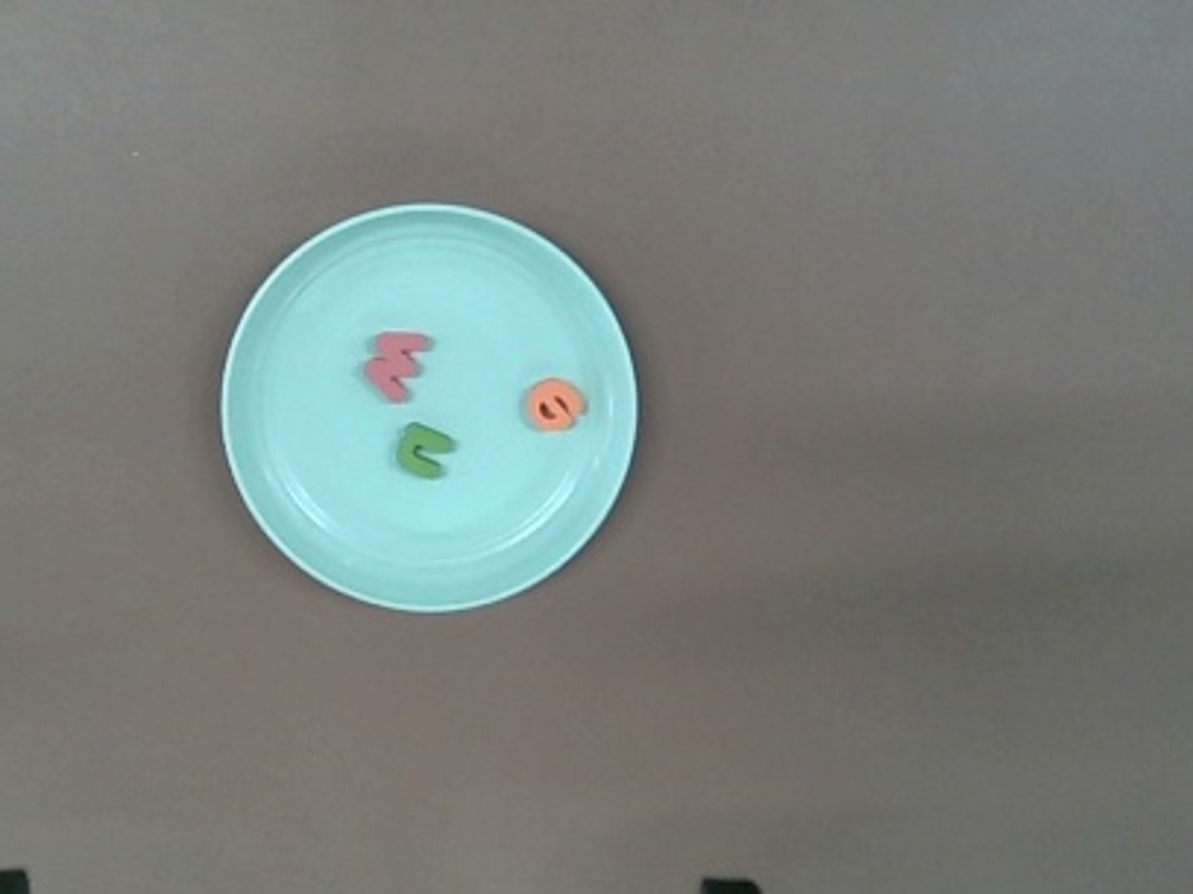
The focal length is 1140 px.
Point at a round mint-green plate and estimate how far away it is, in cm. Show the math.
Position in the image: (511, 318)
Edges: (224, 408), (634, 408)
Apparent span = 634 - 224 = 410 px
Physical span ≈ 19.7 cm
Depth = focal length * physical span / apparent span = 1140 * 19.7 / 410 = 54.8 cm
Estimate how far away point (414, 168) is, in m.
0.539
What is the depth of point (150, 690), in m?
0.613
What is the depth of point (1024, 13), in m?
0.517
